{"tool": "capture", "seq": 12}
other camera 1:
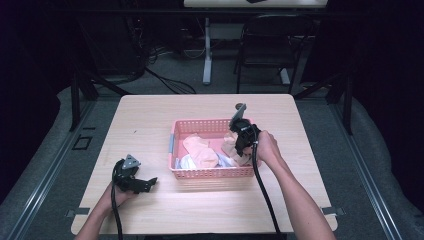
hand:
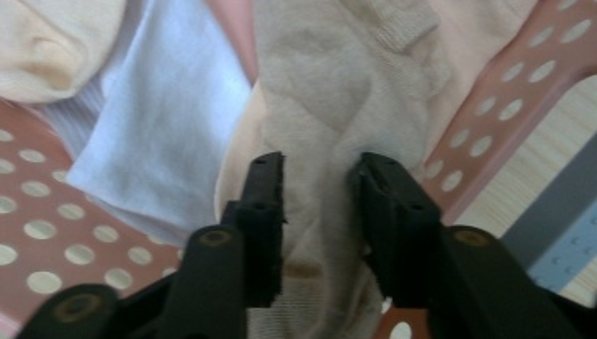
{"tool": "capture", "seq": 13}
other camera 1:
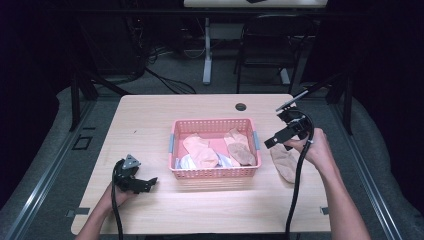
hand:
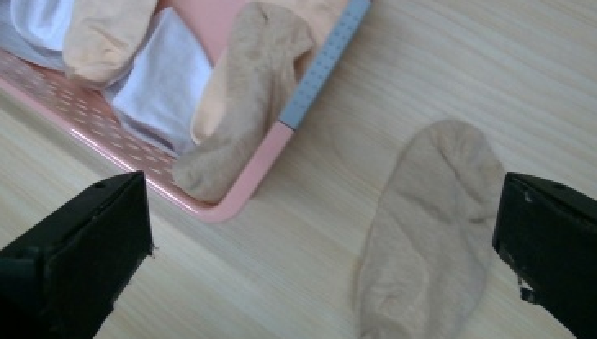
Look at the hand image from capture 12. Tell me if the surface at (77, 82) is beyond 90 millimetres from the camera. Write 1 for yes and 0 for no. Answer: 1
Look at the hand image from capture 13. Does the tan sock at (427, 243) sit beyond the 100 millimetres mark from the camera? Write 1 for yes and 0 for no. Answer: 1
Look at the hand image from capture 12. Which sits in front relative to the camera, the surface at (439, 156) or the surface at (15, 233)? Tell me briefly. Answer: Closer: the surface at (15, 233)
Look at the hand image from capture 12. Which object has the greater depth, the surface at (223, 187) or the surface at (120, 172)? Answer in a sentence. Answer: That would be the surface at (223, 187).
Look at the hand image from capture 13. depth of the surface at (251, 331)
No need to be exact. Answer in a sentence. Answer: It's 262 millimetres away.
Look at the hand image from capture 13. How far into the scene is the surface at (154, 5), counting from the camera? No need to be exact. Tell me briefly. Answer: Estimated at 256 millimetres.
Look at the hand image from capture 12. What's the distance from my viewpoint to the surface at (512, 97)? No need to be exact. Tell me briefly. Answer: Roughly 122 millimetres.
